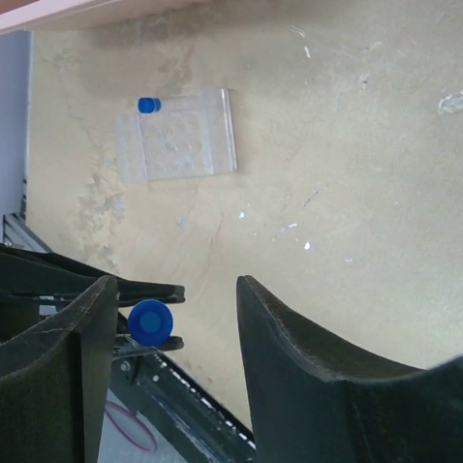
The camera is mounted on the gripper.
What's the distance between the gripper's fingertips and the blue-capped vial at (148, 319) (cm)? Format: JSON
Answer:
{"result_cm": 2.1}
